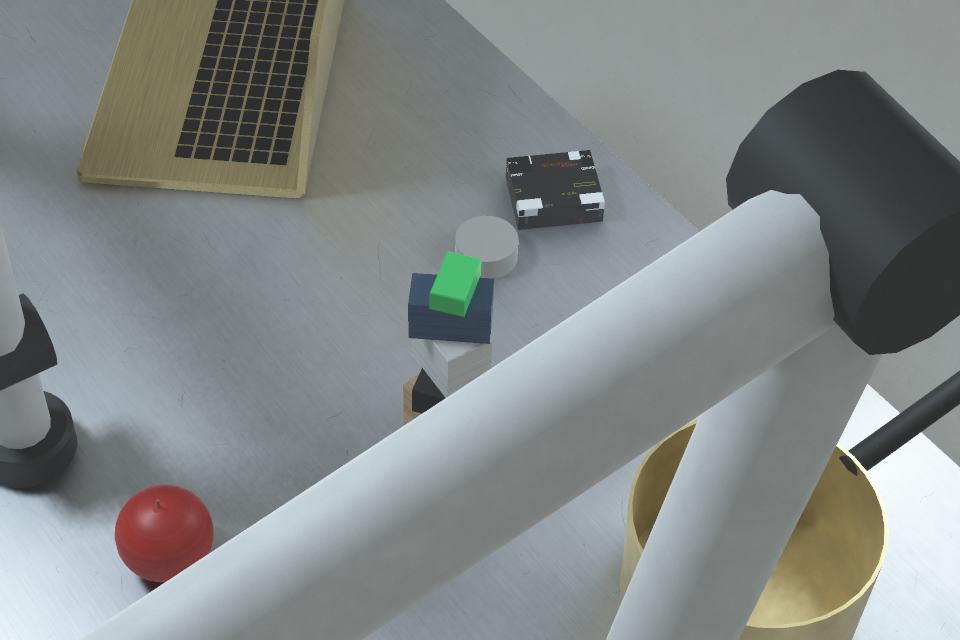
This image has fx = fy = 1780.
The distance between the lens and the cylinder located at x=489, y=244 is 1.68 metres.
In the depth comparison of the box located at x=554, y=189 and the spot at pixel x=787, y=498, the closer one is the spot at pixel x=787, y=498.
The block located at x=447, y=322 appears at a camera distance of 1.43 metres.
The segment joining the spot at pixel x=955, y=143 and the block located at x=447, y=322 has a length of 1.78 metres.
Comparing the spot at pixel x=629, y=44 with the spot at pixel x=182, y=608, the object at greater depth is the spot at pixel x=629, y=44.
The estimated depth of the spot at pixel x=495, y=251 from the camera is 1.67 metres.
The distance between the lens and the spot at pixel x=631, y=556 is 1.38 metres.
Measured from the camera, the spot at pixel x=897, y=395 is 2.63 metres away.
